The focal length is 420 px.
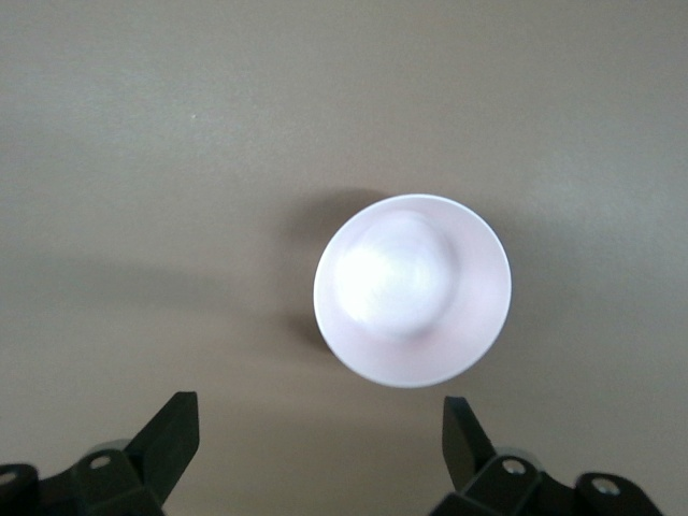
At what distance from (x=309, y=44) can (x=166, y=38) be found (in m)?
0.088

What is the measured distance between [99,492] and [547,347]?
0.999 ft

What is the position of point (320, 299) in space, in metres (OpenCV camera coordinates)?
(-0.017, 0.023, 0.265)

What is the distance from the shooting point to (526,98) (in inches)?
10.93

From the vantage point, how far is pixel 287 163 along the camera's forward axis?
0.905 ft

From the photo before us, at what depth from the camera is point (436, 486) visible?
333mm

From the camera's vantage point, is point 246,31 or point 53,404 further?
point 53,404

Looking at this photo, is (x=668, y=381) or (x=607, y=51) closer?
(x=607, y=51)

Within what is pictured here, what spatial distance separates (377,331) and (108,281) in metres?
0.190

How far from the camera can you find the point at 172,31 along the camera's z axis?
255 mm

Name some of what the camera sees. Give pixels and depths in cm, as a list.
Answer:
- pink bowl (411, 289): 29.7 cm

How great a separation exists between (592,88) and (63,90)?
0.344 meters

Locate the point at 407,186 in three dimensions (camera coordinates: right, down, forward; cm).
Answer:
(4.1, -5.2, 28.5)

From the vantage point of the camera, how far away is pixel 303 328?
0.985 feet

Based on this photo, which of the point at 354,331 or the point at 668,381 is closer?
the point at 354,331

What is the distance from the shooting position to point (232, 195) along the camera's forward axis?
0.277 m

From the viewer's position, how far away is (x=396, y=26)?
0.263 m

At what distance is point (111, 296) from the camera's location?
0.936 feet
